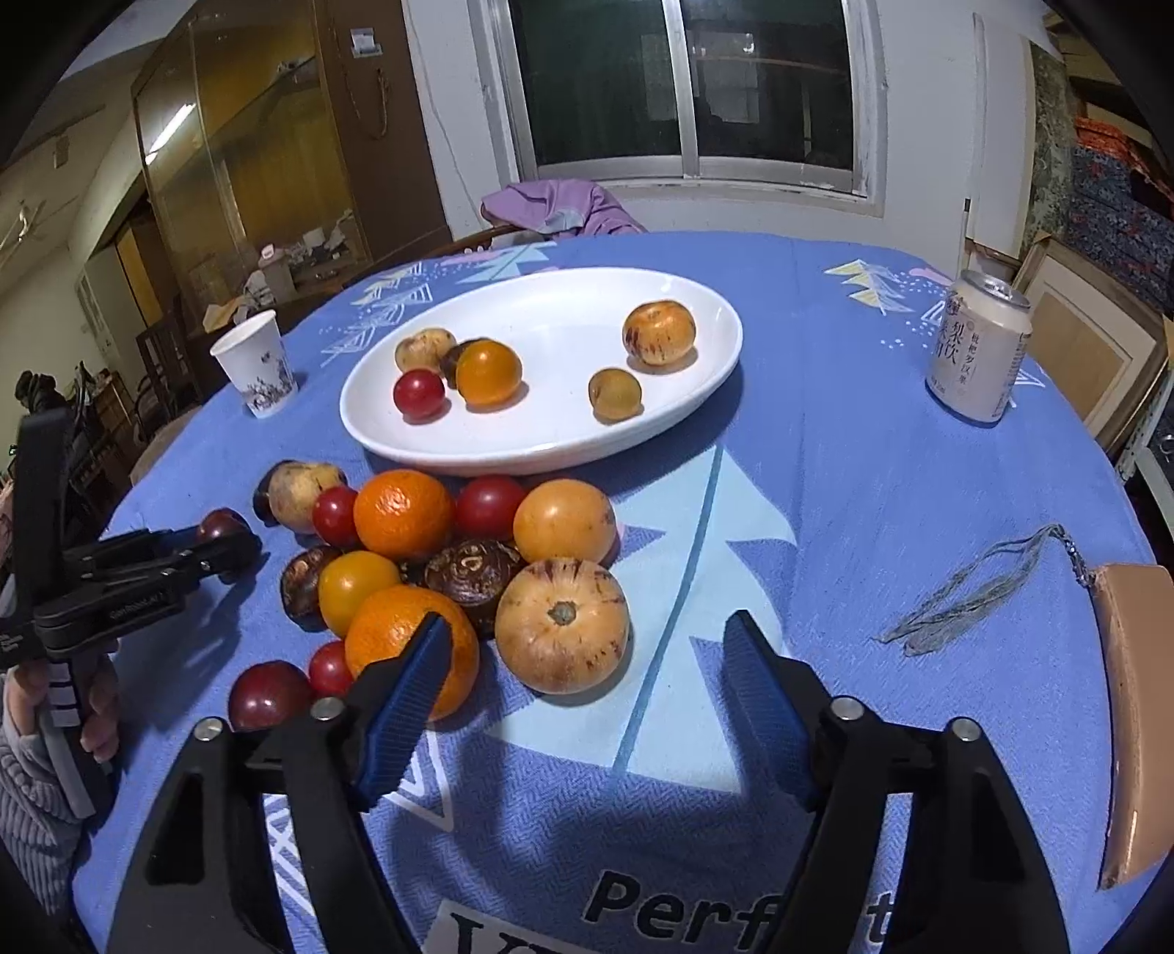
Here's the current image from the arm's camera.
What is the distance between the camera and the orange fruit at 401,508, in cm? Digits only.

17.1

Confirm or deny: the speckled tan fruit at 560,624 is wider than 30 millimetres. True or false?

true

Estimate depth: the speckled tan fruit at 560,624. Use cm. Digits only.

13.7

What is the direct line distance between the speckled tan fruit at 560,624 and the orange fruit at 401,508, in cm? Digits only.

8.2

